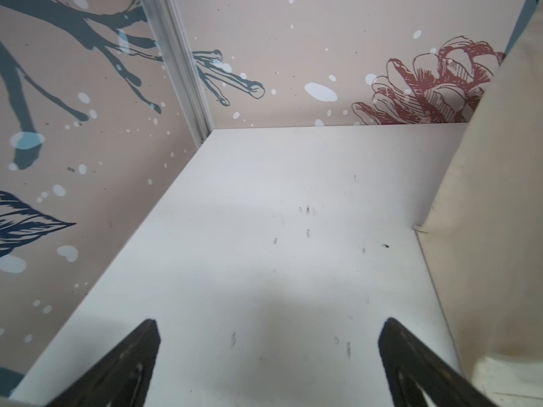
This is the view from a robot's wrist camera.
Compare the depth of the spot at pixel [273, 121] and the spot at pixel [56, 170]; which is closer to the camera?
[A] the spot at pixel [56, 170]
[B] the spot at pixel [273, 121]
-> A
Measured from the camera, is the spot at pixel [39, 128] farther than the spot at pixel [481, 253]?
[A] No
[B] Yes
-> B
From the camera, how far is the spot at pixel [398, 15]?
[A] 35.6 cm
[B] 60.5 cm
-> A
